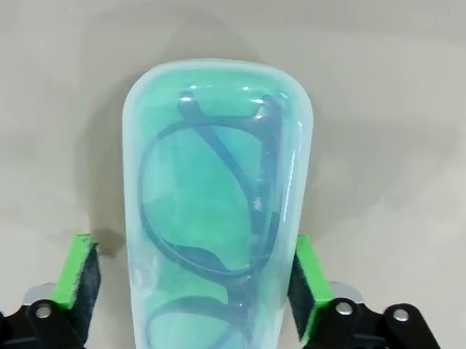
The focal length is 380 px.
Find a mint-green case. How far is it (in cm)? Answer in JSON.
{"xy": [217, 130], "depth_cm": 11.7}
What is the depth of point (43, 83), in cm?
13.1
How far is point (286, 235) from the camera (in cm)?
12.7
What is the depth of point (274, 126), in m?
0.119
